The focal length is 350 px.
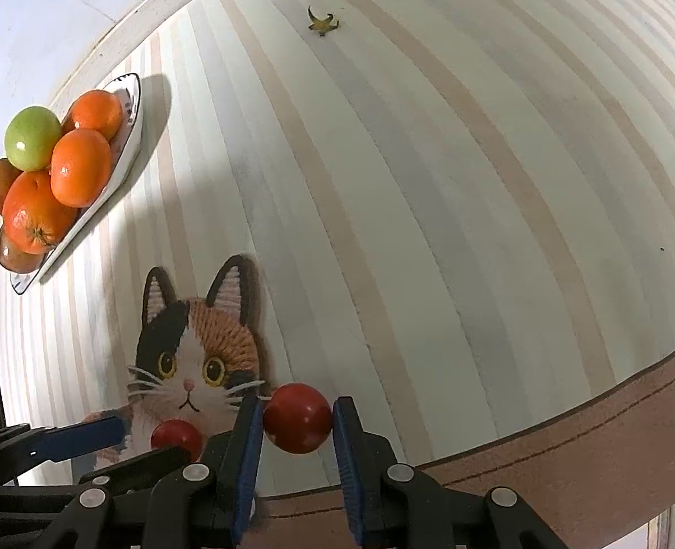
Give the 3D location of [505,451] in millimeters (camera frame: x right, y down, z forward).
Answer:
(71, 69, 116)

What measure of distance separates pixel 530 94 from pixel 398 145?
80 mm

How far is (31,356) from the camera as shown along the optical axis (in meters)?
0.270

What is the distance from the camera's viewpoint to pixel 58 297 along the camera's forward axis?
257 mm

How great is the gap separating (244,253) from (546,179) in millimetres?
155

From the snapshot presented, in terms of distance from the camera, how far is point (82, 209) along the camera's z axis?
8.89 inches

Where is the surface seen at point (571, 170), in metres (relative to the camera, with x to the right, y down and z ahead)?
(0.109, -0.051, 0.129)

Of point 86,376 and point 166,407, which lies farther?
point 86,376

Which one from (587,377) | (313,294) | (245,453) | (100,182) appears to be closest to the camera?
(245,453)

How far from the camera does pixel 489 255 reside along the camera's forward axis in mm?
137

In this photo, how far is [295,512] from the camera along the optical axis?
0.140 meters

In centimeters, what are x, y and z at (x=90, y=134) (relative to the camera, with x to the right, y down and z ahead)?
(-17.5, -11.1, 19.2)

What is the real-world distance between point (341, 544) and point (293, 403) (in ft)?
0.280

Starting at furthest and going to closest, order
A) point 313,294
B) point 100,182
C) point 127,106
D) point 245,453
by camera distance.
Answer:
point 127,106 → point 100,182 → point 313,294 → point 245,453

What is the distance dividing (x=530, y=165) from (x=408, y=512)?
0.480 ft

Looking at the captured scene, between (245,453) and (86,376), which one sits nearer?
(245,453)

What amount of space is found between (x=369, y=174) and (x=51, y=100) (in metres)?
0.459

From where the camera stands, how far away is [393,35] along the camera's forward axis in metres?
0.177

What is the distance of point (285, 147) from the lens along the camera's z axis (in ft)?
0.607

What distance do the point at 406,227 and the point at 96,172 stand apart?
0.211 m

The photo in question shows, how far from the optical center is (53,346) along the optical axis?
248 millimetres

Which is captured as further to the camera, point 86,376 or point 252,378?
point 86,376

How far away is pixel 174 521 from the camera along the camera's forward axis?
4.9 centimetres
